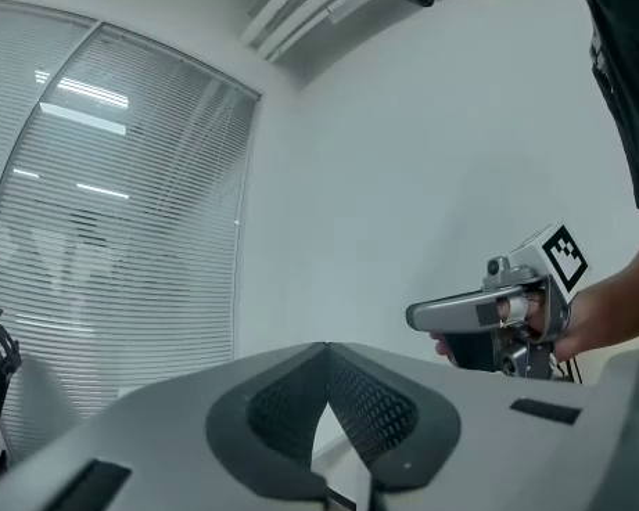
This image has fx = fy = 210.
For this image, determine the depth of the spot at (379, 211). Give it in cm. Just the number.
76.2

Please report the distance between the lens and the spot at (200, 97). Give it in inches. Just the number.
34.3

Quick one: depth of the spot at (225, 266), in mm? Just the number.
956

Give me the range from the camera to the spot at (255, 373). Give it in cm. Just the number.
7.3

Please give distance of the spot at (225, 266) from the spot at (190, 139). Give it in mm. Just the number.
653

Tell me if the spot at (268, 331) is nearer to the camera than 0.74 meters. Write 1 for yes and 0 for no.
0

